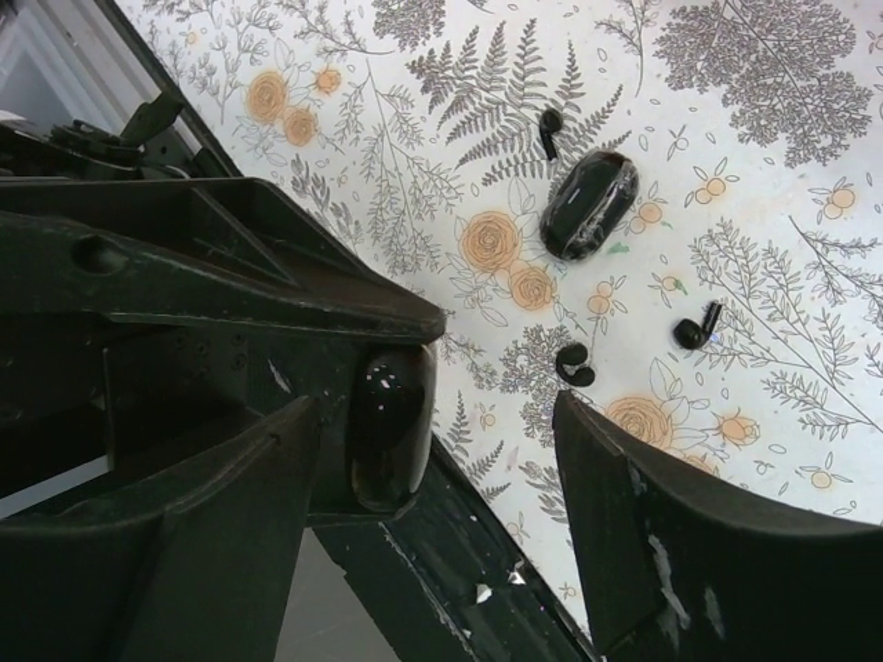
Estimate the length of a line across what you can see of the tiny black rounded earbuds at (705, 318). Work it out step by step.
Physical size ≈ 3.2 cm
Opposite edges: (680, 344), (721, 303)
Size in pixels = √((721 - 680)² + (344 - 303)²) = 58 px
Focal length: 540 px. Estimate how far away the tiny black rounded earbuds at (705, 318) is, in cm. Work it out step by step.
Distance from the camera = focal length × physical size / size in pixels = 540 × 3.2 / 58 = 29.8 cm
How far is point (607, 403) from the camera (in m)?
0.330
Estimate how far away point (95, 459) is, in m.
0.167
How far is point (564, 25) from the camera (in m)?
0.330
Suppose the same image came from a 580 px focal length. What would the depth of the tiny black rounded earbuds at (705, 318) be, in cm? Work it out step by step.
Distance from the camera = focal length × physical size / size in pixels = 580 × 3.2 / 58 = 32.0 cm
